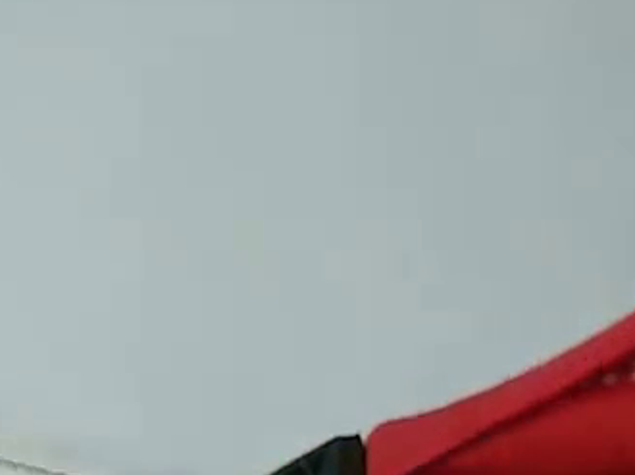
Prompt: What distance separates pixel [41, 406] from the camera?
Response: 0.508 metres.

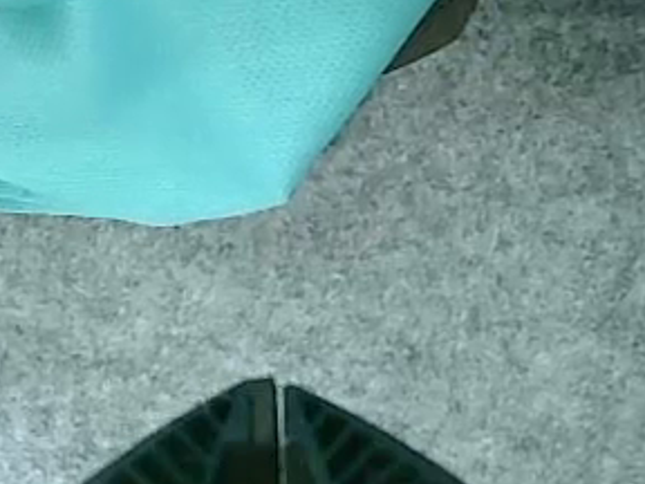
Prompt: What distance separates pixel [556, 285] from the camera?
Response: 0.227 metres.

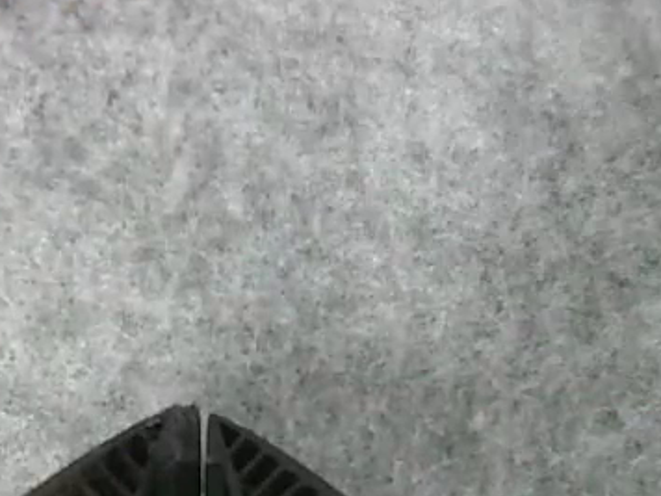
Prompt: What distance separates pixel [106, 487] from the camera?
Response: 0.111 metres.

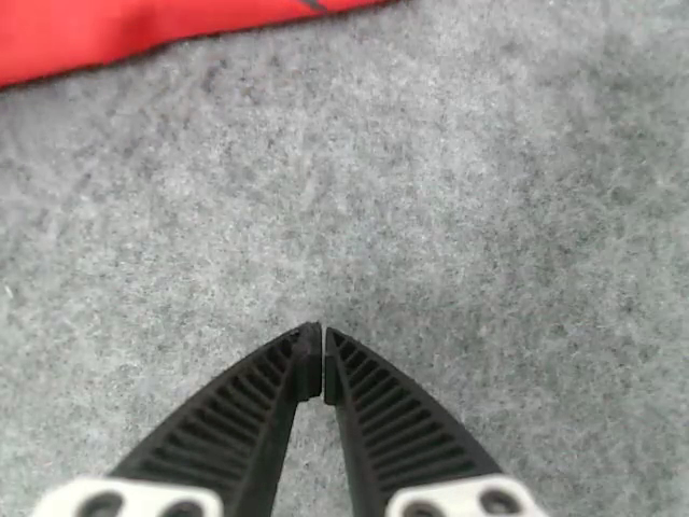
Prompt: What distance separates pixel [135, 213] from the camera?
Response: 0.179 metres.

